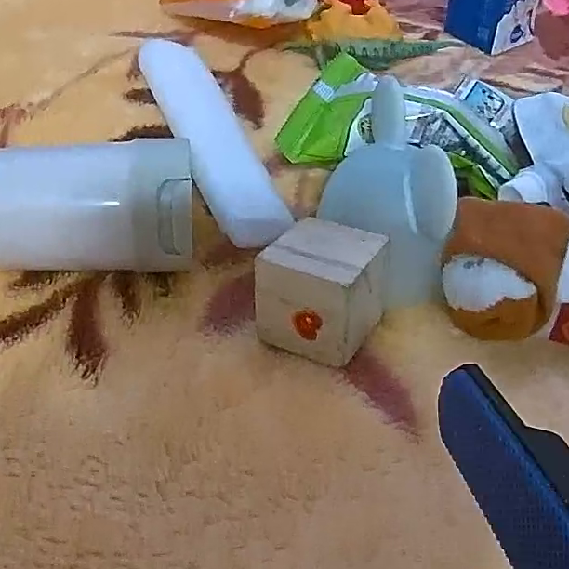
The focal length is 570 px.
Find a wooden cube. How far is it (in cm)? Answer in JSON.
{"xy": [324, 303], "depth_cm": 17.3}
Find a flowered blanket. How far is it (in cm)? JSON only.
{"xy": [207, 545], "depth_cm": 12.7}
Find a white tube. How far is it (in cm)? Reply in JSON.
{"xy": [214, 147], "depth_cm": 23.5}
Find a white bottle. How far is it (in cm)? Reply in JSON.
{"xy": [82, 219], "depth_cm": 18.9}
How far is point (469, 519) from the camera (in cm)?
12.7
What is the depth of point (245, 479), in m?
0.14
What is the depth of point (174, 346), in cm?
18.5
